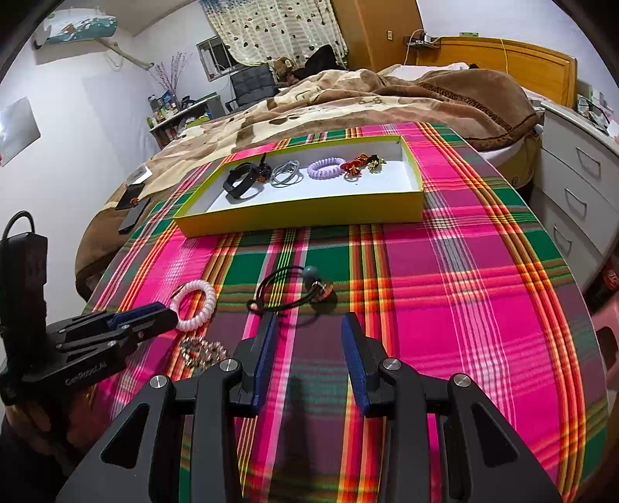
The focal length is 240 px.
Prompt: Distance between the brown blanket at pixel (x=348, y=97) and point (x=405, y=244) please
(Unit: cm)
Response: The brown blanket at pixel (x=348, y=97) and point (x=405, y=244) sit about 104.9 centimeters from each other.

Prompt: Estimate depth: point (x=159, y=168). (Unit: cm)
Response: Looking through the camera, point (x=159, y=168) is about 81.1 centimeters away.

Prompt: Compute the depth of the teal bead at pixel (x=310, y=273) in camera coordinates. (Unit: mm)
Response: From the lens, the teal bead at pixel (x=310, y=273) is about 177 millimeters away.

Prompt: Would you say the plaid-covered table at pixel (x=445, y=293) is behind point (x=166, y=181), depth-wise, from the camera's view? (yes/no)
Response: No

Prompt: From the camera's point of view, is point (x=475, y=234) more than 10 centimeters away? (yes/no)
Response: Yes

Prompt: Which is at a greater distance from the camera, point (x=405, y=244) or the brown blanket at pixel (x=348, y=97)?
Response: Comparing point (x=405, y=244) with the brown blanket at pixel (x=348, y=97), the object at greater depth is the brown blanket at pixel (x=348, y=97).

